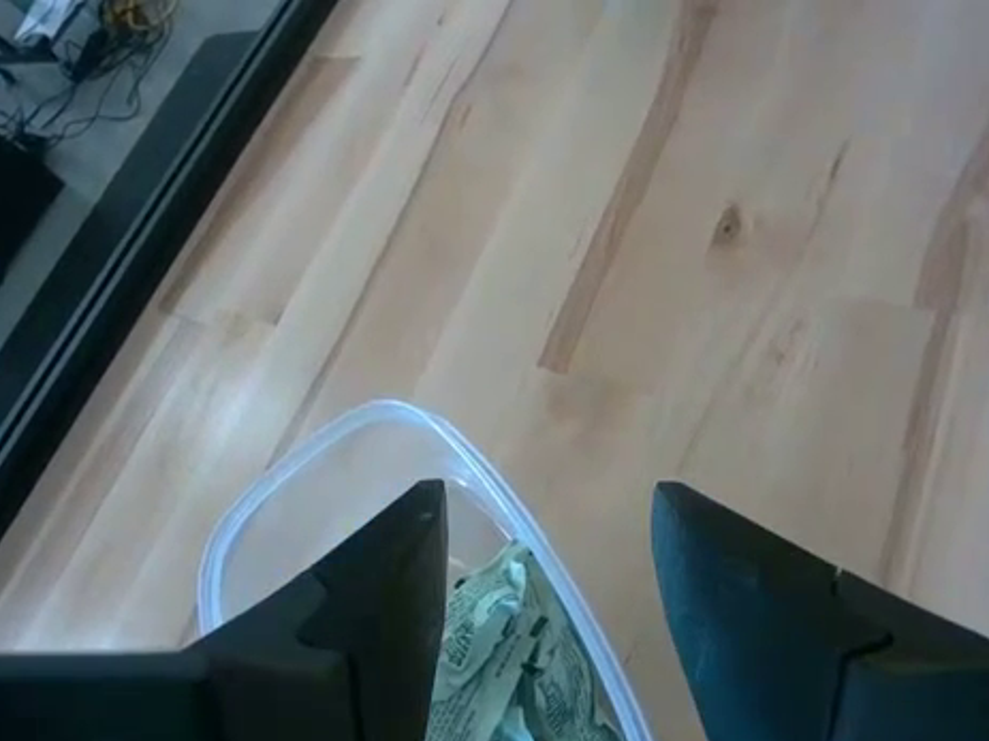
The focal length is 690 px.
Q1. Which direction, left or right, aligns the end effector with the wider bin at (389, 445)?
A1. My answer: left.

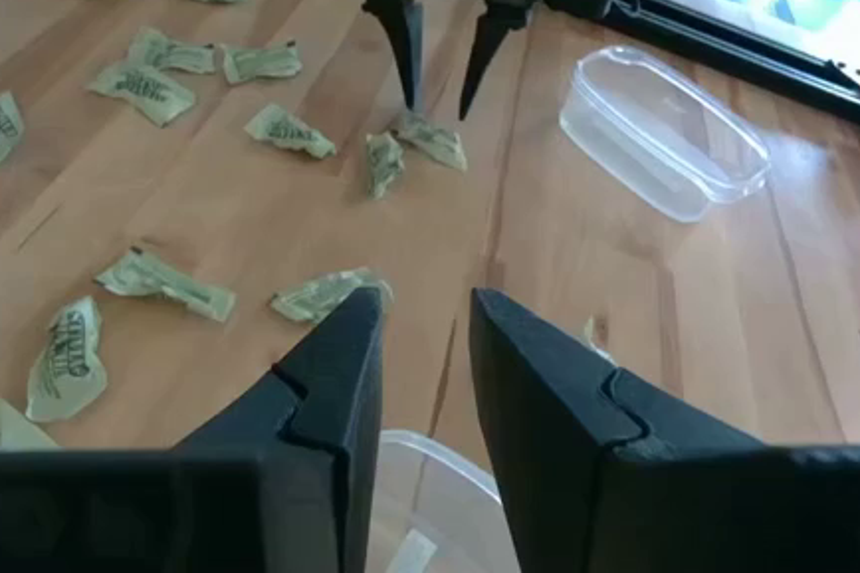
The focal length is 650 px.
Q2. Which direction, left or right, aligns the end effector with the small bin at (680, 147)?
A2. My answer: right.

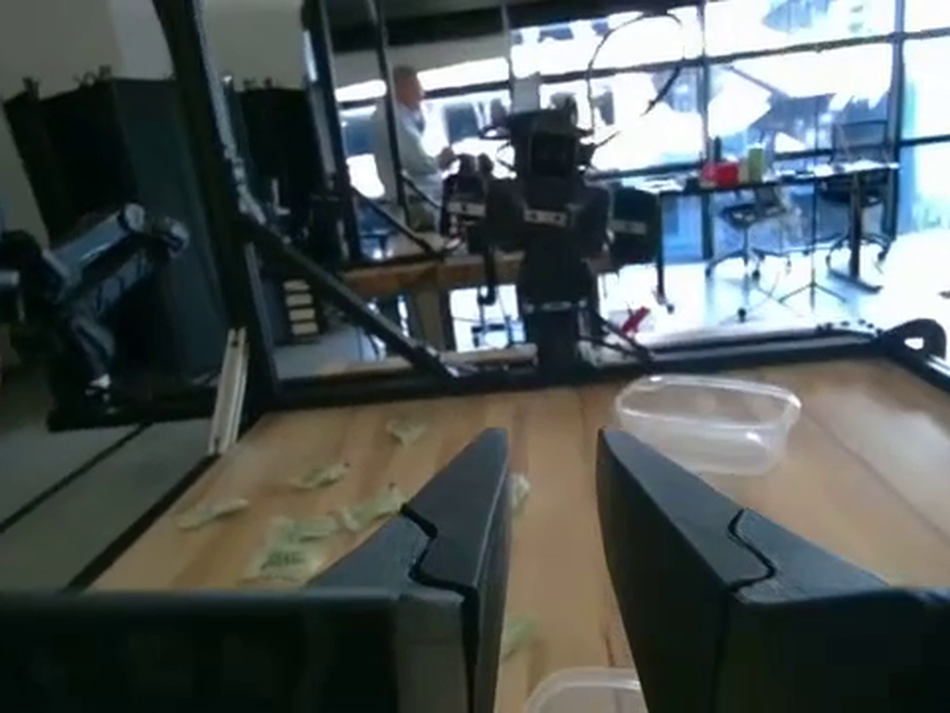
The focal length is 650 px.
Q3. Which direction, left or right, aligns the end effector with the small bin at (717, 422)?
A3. My answer: right.

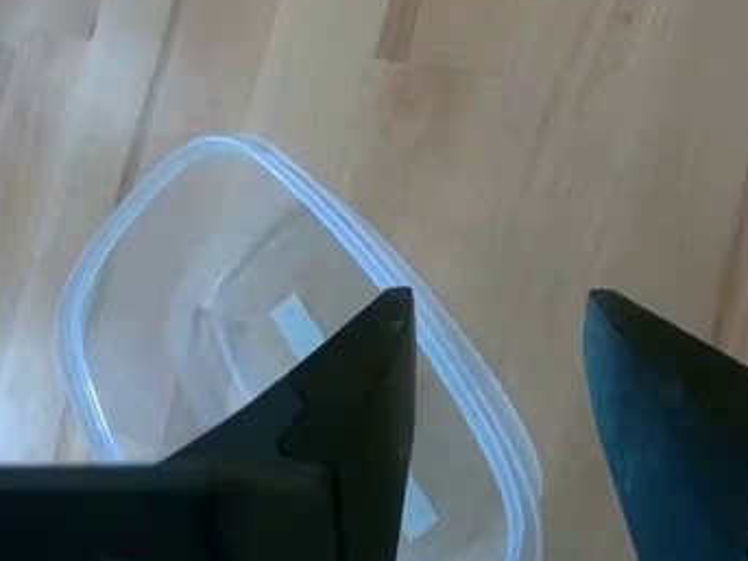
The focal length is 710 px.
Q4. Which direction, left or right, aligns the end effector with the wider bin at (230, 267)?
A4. My answer: left.

